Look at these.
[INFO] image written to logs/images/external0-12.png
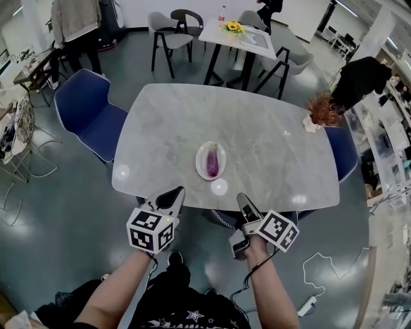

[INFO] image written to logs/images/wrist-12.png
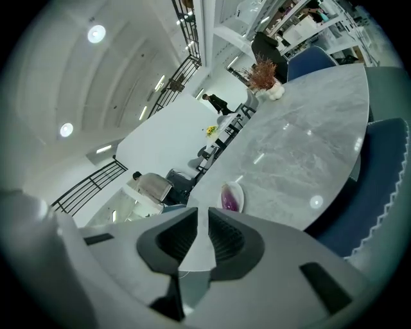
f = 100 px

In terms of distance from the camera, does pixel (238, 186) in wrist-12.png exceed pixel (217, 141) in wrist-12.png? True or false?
False
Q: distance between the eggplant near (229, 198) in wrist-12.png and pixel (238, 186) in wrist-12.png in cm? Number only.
7.2
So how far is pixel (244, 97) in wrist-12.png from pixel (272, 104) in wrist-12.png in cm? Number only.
560.2
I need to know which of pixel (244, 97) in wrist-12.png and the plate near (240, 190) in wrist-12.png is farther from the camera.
pixel (244, 97) in wrist-12.png
